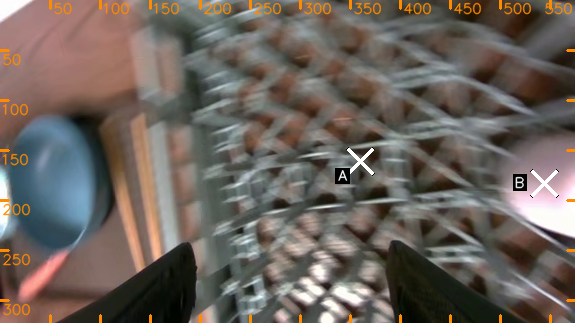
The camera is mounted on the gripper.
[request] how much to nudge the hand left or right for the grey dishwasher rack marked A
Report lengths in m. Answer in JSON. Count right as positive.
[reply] {"right_m": 0.074}
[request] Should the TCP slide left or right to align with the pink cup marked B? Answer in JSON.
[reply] {"answer": "right"}
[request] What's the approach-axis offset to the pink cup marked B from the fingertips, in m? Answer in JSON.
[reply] {"answer_m": 0.131}
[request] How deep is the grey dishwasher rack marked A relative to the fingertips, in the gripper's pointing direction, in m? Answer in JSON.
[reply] {"answer_m": 0.193}
